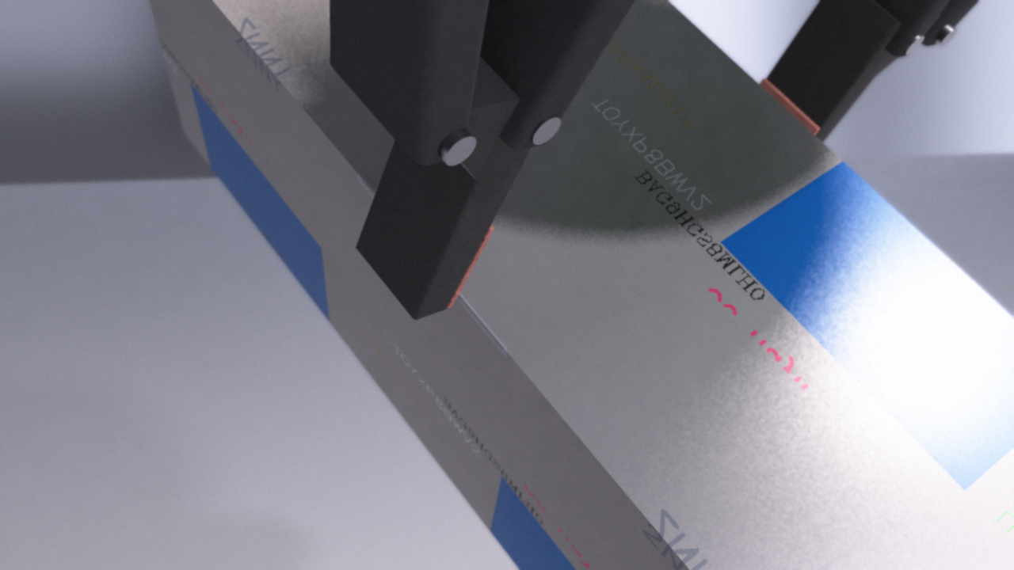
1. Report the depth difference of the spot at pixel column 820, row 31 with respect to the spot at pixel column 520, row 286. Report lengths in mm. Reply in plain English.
The spot at pixel column 820, row 31 is farther from the camera than the spot at pixel column 520, row 286 by 47 mm.
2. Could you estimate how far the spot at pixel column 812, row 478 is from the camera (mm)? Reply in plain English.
From where the picture was taken, the spot at pixel column 812, row 478 is about 158 mm away.
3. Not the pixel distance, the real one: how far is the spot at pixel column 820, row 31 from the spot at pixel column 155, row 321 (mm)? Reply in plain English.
The spot at pixel column 155, row 321 lies at a distance from the spot at pixel column 820, row 31 of about 1222 mm.
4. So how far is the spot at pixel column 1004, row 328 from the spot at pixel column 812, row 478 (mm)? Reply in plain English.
The vector from the spot at pixel column 1004, row 328 to the spot at pixel column 812, row 478 has a length of 43 mm.
